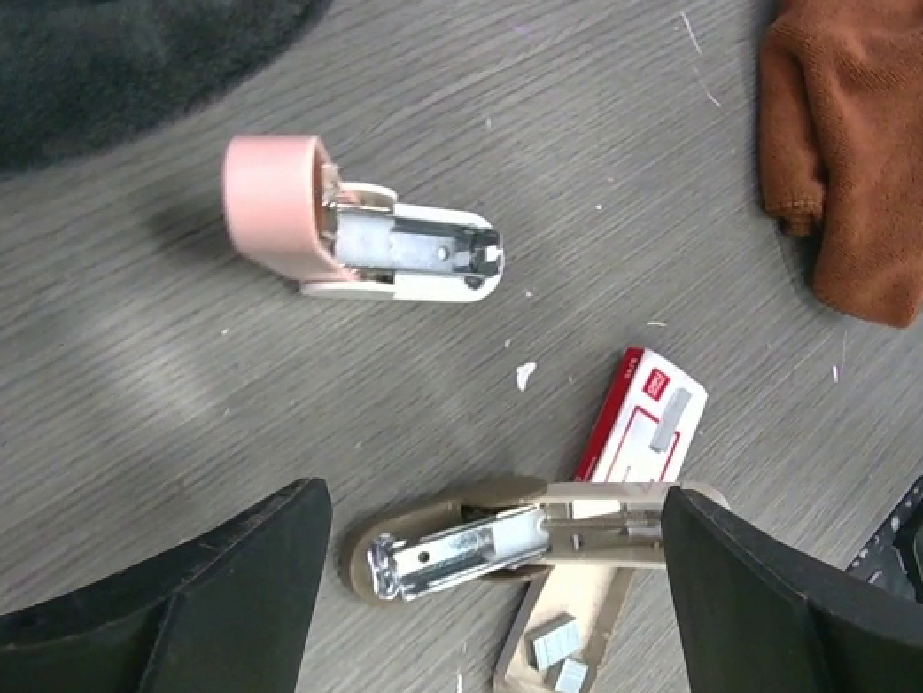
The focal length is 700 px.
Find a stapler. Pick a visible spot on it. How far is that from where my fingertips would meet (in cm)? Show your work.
Where the fingertips would meet: pixel (492, 496), depth ≈ 14.9 cm
Stapler: pixel (364, 254), depth ≈ 18.1 cm
Ahead = object depth − fingertip depth = 18.1 − 14.9 = 3.2 cm
Right of the fingertips ≈ -3.4 cm
Down from the fingertips ≈ -5.9 cm
Total distance = √(ahead² + right² + down²) = √(3.2² + (-3.4)² + (-5.9)²) = 7.5 cm
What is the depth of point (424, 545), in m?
0.207
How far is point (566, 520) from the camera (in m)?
0.217
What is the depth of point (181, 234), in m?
0.176
